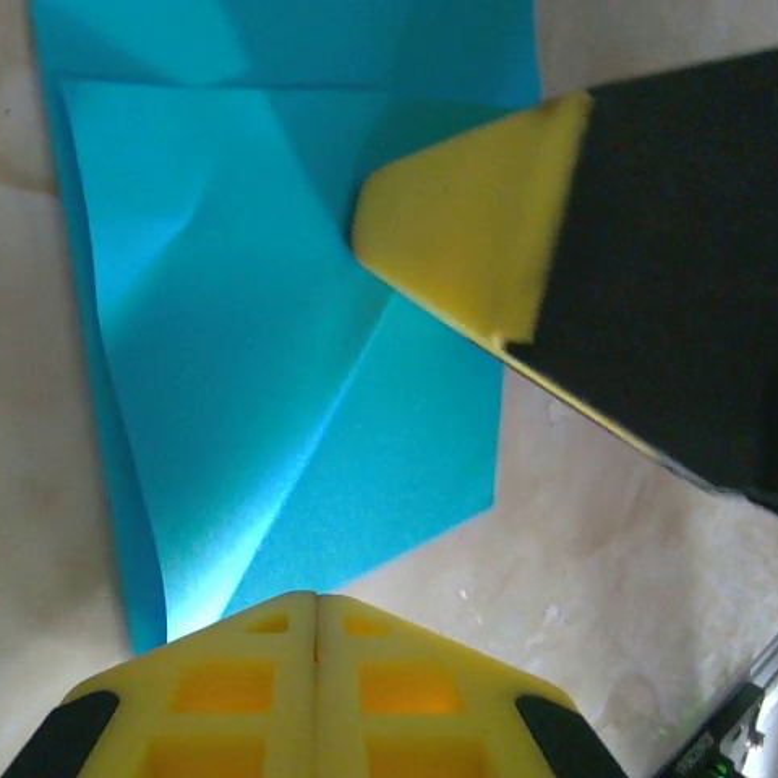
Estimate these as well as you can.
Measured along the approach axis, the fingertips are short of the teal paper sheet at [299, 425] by 32 mm.
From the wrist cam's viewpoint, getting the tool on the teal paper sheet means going up.
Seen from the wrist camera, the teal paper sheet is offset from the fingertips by 3 mm to the left.
